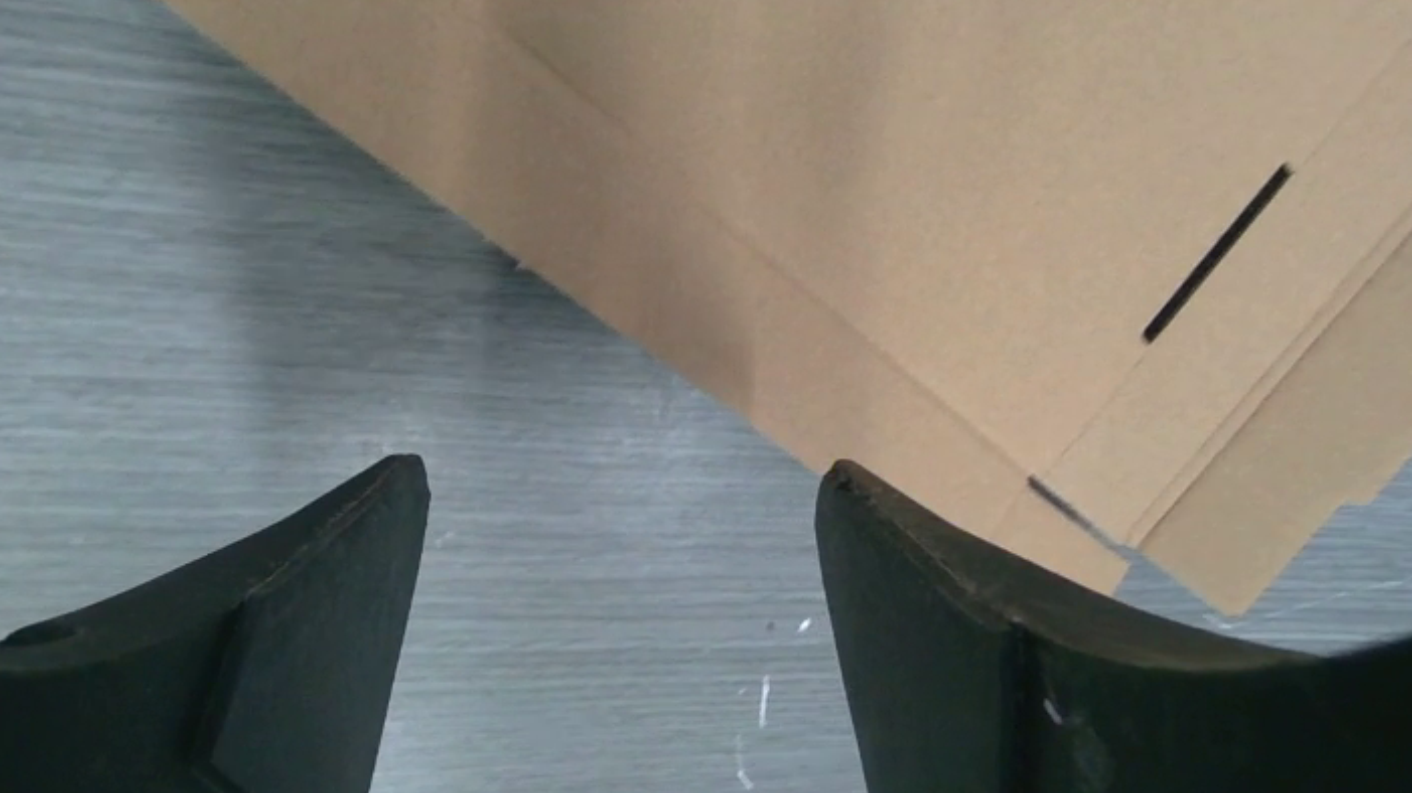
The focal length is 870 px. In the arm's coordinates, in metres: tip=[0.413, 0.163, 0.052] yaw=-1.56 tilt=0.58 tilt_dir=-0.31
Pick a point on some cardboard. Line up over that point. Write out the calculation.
Cardboard: at (871, 123)
Going straight down, the gripper lands at: (580, 399)
Error right in the picture ~ 0.059 m
Error up in the picture ~ 0.055 m
Picture right, in the arm's axes = (cos(yaw), sin(yaw)) = (cos(-1.56), sin(-1.56)) = (0.011, -1.000)
Picture up, in the arm's axes = (-sin(yaw), cos(yaw)) = (1.000, 0.011)
Move = error right * picture right + error up * picture up = 0.059 * (0.011, -1.000) + 0.055 * (1.000, 0.011) = (0.056, -0.058) m
Target = tip + move = (0.413, 0.163) + (0.056, -0.058) = (0.469, 0.105) m
Distance to move = sqrt(0.056**2 + (-0.058)**2) = 0.081 m
Lined up before moving (within 0.02 m)? 0.081 >= 0.02, so no
